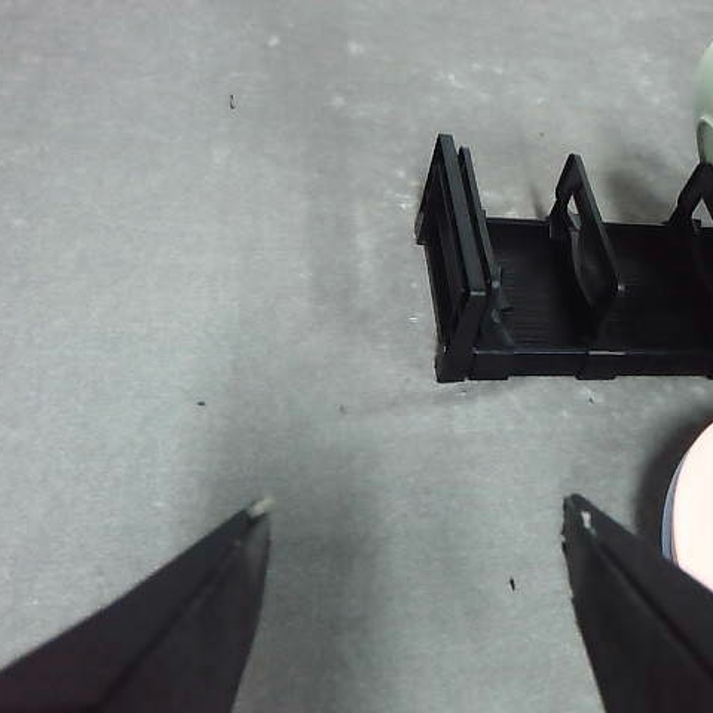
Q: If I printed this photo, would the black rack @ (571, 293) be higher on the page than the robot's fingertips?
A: yes
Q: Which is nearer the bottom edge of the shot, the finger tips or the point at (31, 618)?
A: the point at (31, 618)
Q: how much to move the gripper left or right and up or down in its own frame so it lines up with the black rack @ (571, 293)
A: 9.4 cm right / 3.9 cm down
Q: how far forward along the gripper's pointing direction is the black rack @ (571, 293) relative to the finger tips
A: 30.4 cm
